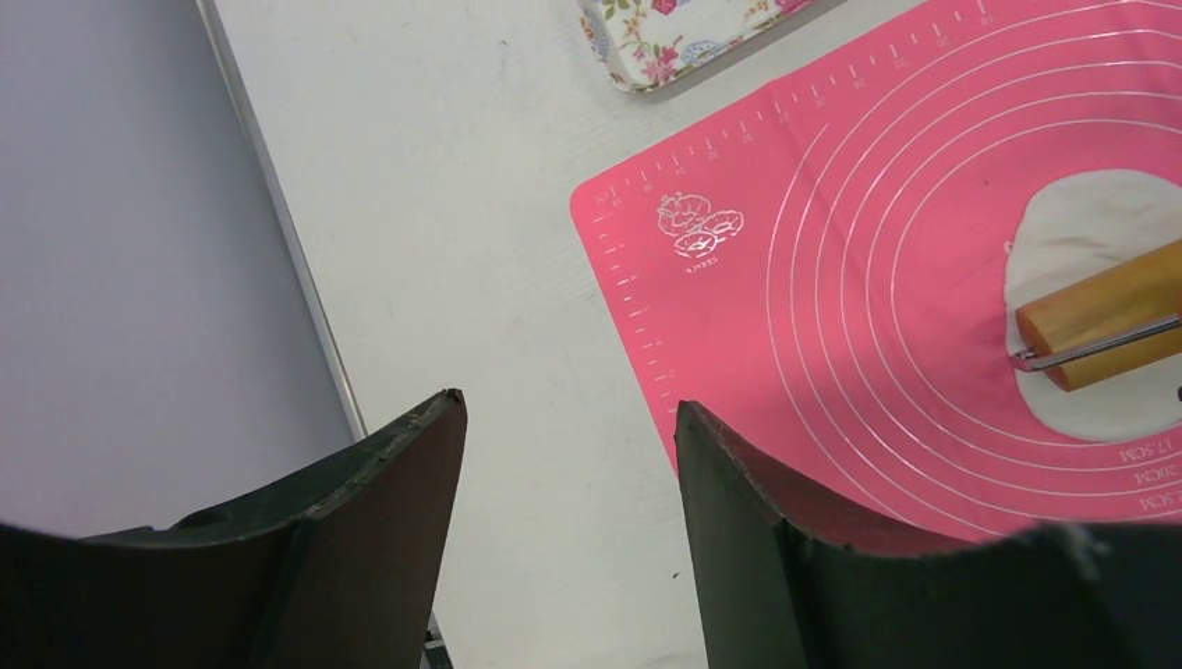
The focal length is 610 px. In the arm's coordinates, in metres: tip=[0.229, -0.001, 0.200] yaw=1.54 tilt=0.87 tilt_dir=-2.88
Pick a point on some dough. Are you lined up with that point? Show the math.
Dough: pixel (1101, 216)
Going straight down, the gripper lands at: (700, 352)
Error right in the image ≈ 0.178 m
Error up in the image ≈ 0.066 m
Image right, in the arm's axes = (cos(yaw), sin(yaw)) = (cos(1.54), sin(1.54)) = (0.031, 1.000)
Image up, in the arm's axes = (-sin(yaw), cos(yaw)) = (-1.000, 0.031)
Move = error right * image right + error up * image up = 0.178 * (0.031, 1.000) + 0.066 * (-1.000, 0.031) = (-0.060, 0.180) m
Target = tip + move = (0.229, -0.001) + (-0.060, 0.180) = (0.169, 0.179) m
Distance to move = sqrt((-0.060)^2 + 0.180^2) = 0.190 m
Lined up (within 0.02 m)? 0.190 >= 0.02, so no
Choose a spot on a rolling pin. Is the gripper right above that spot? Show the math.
Rolling pin: pixel (1101, 328)
Going straight down, the gripper lands at: (700, 352)
Error right in the image ≈ 0.169 m
Error up in the image ≈ 0.017 m
Image right, in the arm's axes = (cos(yaw), sin(yaw)) = (cos(1.54), sin(1.54)) = (0.031, 1.000)
Image up, in the arm's axes = (-sin(yaw), cos(yaw)) = (-1.000, 0.031)
Move = error right * image right + error up * image up = 0.169 * (0.031, 1.000) + 0.017 * (-1.000, 0.031) = (-0.012, 0.170) m
Target = tip + move = (0.229, -0.001) + (-0.012, 0.170) = (0.217, 0.169) m
Distance to move = sqrt((-0.012)^2 + 0.170^2) = 0.170 m
Lined up (within 0.02 m)? 0.170 >= 0.02, so no
